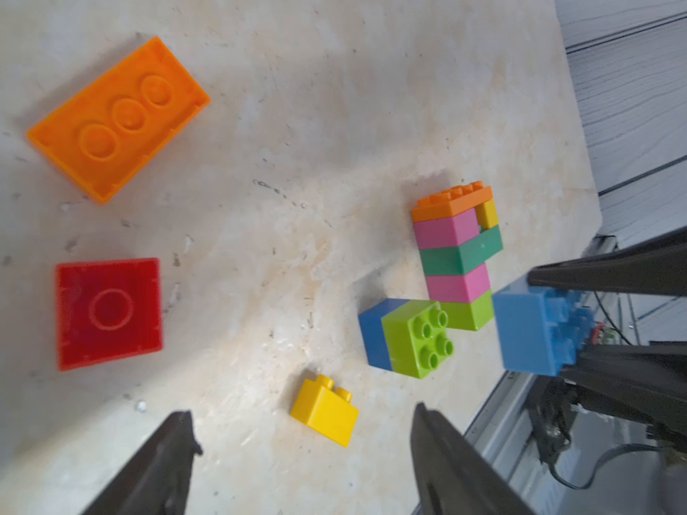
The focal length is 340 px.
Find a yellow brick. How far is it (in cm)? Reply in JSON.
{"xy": [323, 409], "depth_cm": 17.2}
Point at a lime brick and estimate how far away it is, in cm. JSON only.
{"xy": [415, 332], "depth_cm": 18.4}
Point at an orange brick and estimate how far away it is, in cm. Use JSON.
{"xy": [115, 125], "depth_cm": 13.0}
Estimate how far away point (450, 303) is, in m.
0.242
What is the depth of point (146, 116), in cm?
13.7
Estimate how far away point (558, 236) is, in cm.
41.8
